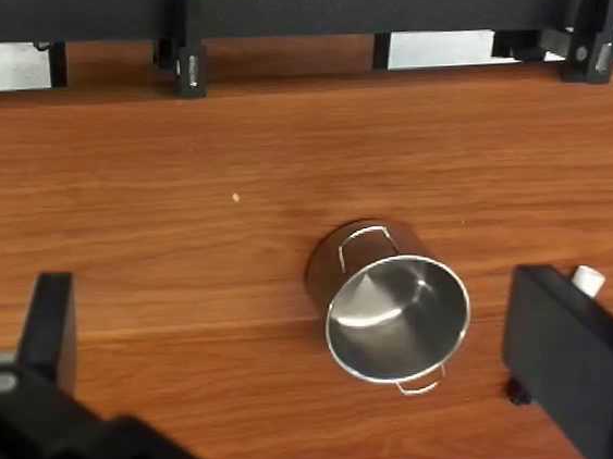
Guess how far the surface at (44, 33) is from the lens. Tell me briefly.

49.0 cm.

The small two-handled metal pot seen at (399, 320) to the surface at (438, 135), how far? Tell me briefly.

About 14.0 cm apart.

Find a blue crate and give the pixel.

I can't tell, because I don't see any blue crate.

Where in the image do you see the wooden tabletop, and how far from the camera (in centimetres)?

(134, 194), 53.8 cm

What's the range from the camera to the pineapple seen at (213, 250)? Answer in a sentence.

I can't see the pineapple here.

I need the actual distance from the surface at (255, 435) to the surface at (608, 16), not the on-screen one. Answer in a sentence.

I get 39.3 cm.

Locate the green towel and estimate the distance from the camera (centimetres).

I can't see the green towel here.

